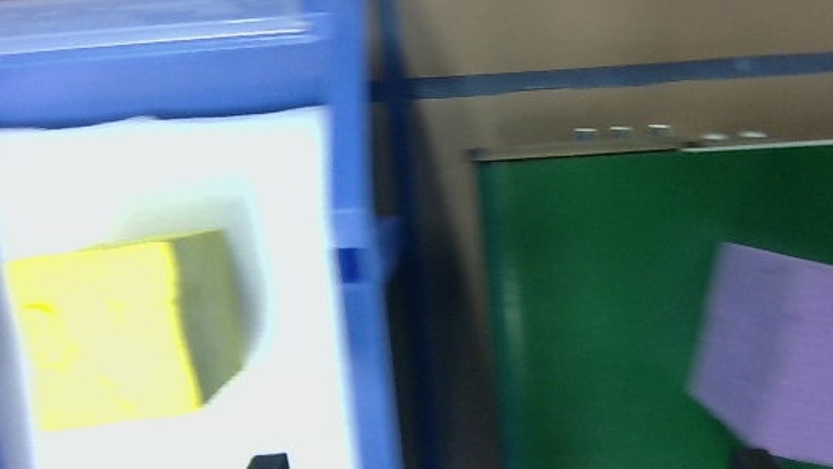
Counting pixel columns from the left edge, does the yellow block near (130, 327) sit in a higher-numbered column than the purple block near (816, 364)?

No.

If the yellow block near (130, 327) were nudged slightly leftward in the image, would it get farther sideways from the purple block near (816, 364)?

Yes.

